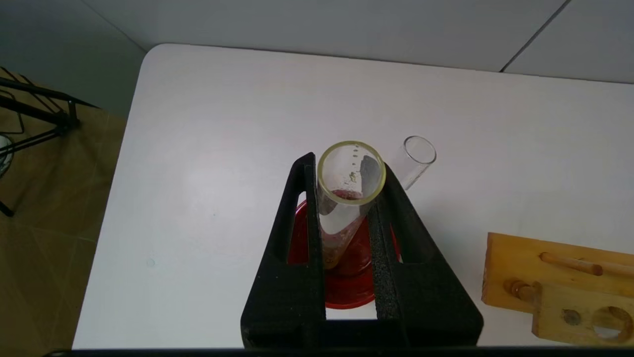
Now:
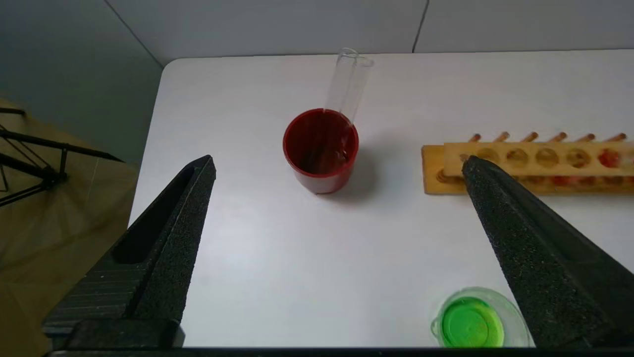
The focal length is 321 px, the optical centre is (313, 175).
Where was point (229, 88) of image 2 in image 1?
[228, 95]
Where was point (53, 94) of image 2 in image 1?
[28, 59]
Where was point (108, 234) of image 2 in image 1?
hidden
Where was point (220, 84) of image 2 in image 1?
[217, 88]
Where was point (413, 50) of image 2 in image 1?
[503, 69]
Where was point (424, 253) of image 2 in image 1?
out of view
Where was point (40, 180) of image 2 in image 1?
[54, 126]
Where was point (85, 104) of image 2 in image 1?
[70, 73]
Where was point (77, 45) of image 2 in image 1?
[28, 14]
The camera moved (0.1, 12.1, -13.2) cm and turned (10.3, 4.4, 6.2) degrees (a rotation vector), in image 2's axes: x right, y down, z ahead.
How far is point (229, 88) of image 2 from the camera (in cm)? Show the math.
Same point in image 1: (228, 95)
Lens distortion: small
With the camera's turn undone = (228, 95) rotated by (-10.3, -4.4, -6.2) degrees = (198, 164)
Shift in y = 164 - 88 = 76 px
Pixels from centre = 164 - 175 = -11 px
Depth = (focal length * move down - pixels from centre * move ahead) / shift = (321 * 12.1 - (-11) * (-13.2)) / 76 = (3884.1 - 145.2) / 76 = 3738.9 / 76 = 49.2 cm
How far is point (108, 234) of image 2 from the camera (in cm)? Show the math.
Same point in image 1: hidden, so can't triangulate
Depth ≈ 127.6 cm
